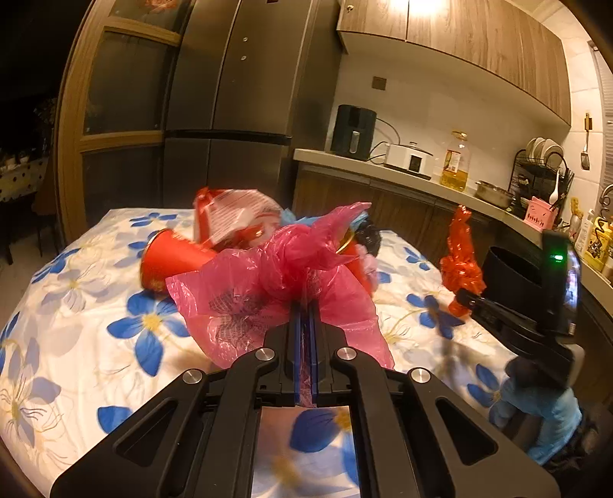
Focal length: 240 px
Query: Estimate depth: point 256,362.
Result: around 7.2 centimetres
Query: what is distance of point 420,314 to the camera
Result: around 28.9 centimetres
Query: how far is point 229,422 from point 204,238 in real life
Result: around 26.3 centimetres
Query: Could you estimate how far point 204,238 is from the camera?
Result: around 27.9 centimetres
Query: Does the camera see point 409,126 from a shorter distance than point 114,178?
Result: no
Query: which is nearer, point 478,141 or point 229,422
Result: point 229,422
